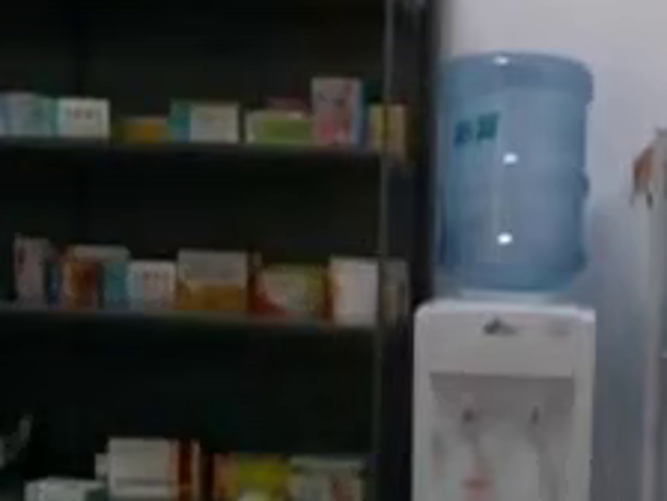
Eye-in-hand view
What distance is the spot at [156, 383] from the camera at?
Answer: Approximately 215 centimeters.
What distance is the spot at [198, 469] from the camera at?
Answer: Approximately 202 centimeters.
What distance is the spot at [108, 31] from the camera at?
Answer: Approximately 216 centimeters.
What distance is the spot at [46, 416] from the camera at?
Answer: Approximately 222 centimeters.
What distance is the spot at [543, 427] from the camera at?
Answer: Approximately 157 centimeters.
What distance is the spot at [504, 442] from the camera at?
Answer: Approximately 159 centimeters.
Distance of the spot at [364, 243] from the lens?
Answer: Approximately 204 centimeters.
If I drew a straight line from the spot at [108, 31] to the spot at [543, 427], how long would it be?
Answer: Approximately 122 centimeters.
